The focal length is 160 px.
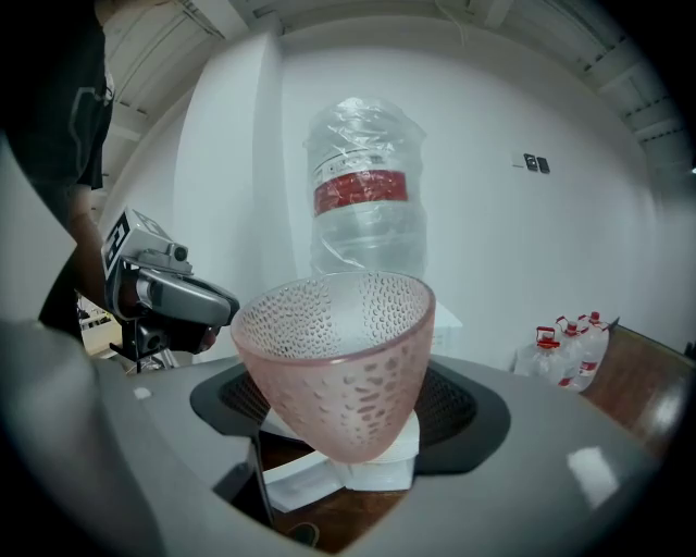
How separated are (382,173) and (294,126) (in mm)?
803

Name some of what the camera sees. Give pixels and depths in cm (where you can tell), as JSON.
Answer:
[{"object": "cup", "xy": [336, 354]}, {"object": "bottle", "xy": [365, 185], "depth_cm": 27.3}]

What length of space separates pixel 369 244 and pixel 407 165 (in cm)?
17.5

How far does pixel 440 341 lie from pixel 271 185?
781 millimetres

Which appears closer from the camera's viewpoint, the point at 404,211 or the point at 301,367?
the point at 301,367

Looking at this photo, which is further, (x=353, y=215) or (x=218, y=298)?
(x=353, y=215)

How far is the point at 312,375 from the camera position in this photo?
0.039 meters

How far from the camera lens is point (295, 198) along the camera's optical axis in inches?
28.37

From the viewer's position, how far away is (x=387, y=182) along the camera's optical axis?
0.268m

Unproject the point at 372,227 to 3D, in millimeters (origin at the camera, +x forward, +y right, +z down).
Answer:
(289, 44, -87)

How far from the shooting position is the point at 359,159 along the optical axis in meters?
0.265

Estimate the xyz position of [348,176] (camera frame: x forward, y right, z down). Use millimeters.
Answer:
(277, 1, -184)

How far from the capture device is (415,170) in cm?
28.9

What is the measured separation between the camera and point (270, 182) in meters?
0.598

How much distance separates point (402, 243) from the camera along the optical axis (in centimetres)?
29.6

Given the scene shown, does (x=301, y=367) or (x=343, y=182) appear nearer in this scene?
(x=301, y=367)

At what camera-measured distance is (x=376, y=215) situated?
28.1 centimetres

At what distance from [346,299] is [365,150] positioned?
0.294 m
